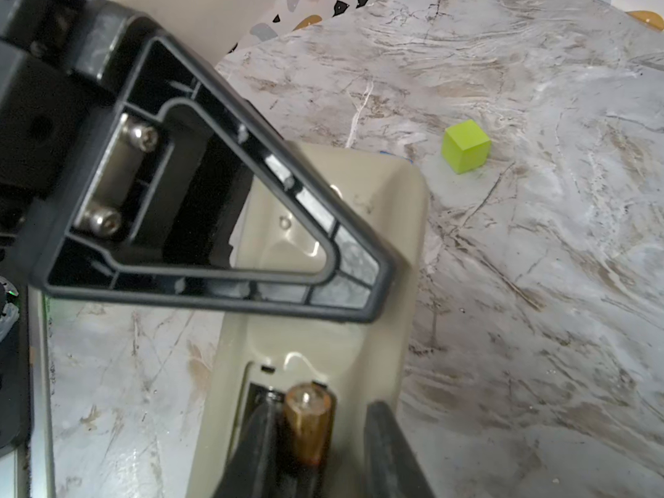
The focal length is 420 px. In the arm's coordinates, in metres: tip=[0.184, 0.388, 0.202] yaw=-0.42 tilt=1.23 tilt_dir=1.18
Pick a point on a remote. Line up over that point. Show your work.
Remote: at (387, 206)
Going straight down, the gripper lands at: (317, 425)
Offset right in the picture ~ 0.020 m
Offset up in the picture ~ 0.039 m
Picture right, in the arm's axes = (cos(yaw), sin(yaw)) = (cos(-0.42), sin(-0.42)) = (0.913, -0.408)
Picture up, in the arm's axes = (-sin(yaw), cos(yaw)) = (0.408, 0.913)
Move = offset right * picture right + offset up * picture up = 0.020 * (0.913, -0.408) + 0.039 * (0.408, 0.913) = (0.034, 0.027) m
Target = tip + move = (0.184, 0.388) + (0.034, 0.027) = (0.218, 0.415) m
Distance to move = sqrt(0.034**2 + 0.027**2) = 0.043 m
Already lined up (within 0.02 m)? 0.043 >= 0.02, so no
